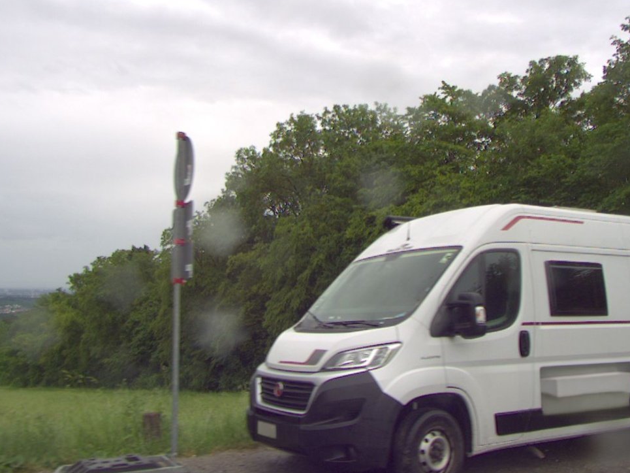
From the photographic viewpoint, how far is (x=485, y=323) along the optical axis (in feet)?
18.1

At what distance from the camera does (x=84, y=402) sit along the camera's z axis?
39516 mm

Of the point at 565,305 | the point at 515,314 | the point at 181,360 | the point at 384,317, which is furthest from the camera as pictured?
the point at 181,360

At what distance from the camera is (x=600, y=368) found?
6.25 meters

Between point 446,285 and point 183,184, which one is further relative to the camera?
point 183,184

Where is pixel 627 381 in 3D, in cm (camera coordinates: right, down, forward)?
(310, 139, 643)

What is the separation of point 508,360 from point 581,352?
100cm

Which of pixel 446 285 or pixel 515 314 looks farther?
pixel 515 314

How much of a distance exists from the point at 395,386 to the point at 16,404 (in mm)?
42119

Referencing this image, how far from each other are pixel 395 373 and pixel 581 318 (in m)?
2.29

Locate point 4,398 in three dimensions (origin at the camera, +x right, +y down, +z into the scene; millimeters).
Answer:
(-26083, 13078, 52309)

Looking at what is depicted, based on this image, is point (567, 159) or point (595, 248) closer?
point (595, 248)

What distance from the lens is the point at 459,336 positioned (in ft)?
17.5

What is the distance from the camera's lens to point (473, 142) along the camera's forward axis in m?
37.1

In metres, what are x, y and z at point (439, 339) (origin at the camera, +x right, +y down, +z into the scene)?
(1.01, 0.81, 5.24)

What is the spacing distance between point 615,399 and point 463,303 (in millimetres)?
2308

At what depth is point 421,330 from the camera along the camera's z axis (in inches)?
204

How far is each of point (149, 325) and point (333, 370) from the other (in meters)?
61.6

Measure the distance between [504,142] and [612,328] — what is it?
25.0 m

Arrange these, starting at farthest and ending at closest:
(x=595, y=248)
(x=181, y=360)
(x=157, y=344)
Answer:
(x=157, y=344)
(x=181, y=360)
(x=595, y=248)

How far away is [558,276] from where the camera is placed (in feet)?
21.6

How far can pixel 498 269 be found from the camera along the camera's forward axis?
20.1ft

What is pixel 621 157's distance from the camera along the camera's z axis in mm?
27426
